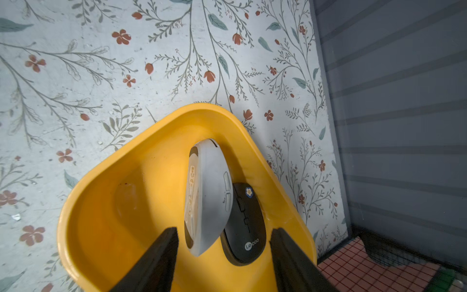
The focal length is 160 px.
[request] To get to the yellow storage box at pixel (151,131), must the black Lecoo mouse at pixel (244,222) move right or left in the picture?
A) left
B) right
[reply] A)
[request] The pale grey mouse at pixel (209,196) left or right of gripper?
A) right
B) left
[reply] B)
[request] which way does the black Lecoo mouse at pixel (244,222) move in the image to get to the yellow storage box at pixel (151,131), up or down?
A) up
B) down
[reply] A)
